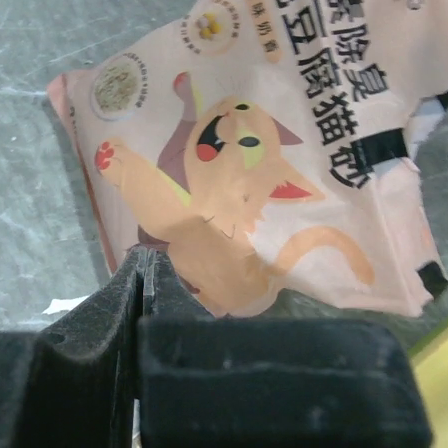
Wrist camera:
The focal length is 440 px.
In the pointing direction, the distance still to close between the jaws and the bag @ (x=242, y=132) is 13.3 cm.
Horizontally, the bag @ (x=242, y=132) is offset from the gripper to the right.
